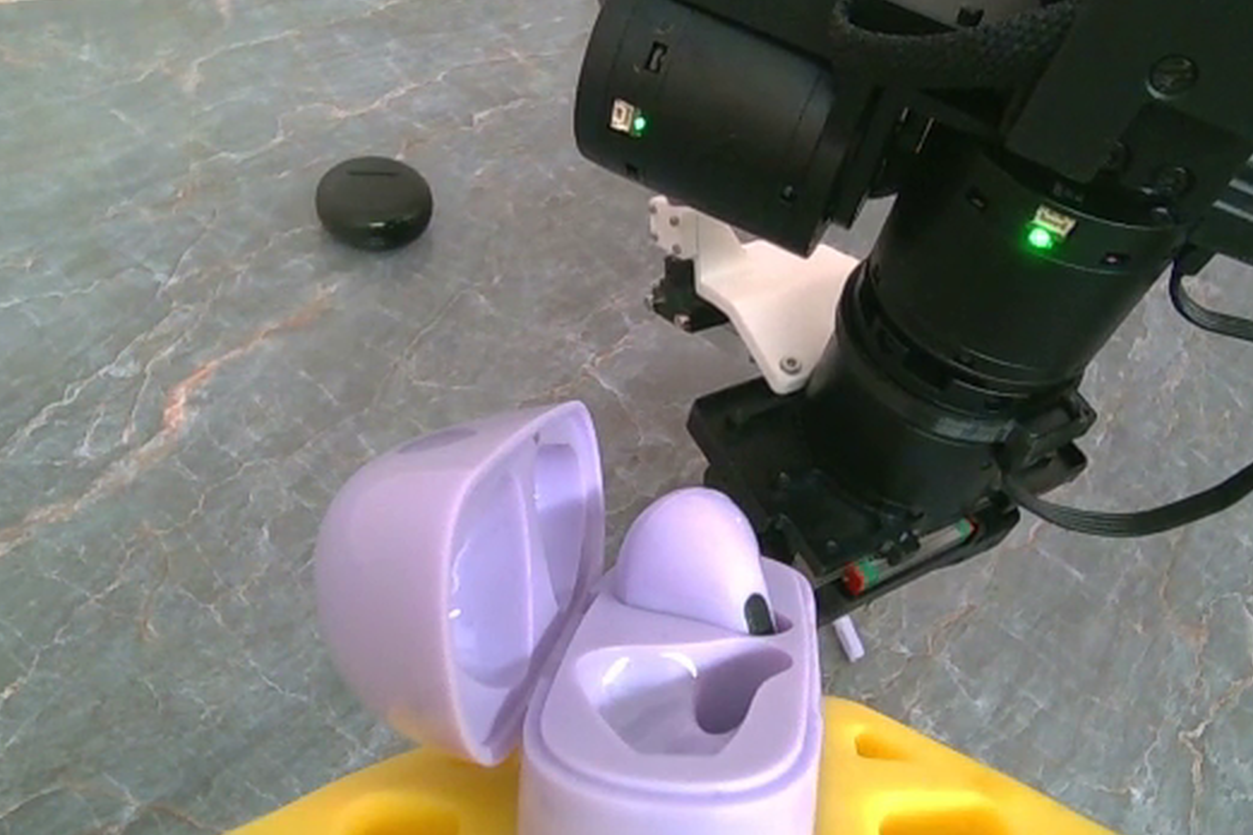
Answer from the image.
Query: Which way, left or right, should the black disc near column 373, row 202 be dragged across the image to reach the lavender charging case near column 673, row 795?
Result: right
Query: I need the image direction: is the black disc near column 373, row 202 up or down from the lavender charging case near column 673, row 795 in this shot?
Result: up
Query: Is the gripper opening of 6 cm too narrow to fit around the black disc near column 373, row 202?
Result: nope
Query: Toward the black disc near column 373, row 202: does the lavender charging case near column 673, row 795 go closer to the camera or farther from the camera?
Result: farther
